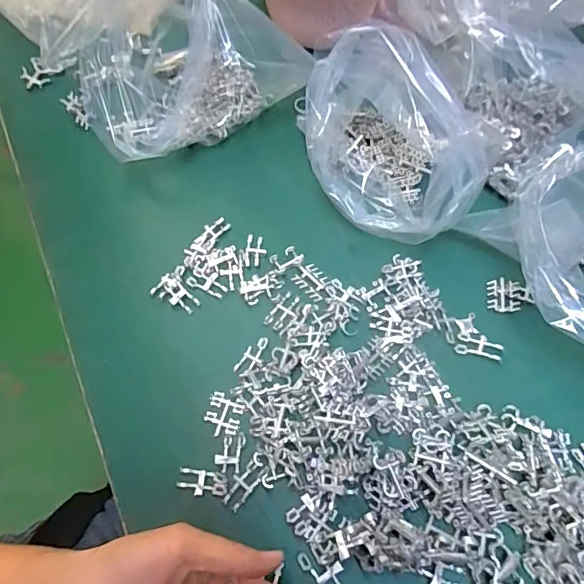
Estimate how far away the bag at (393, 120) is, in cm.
39.1
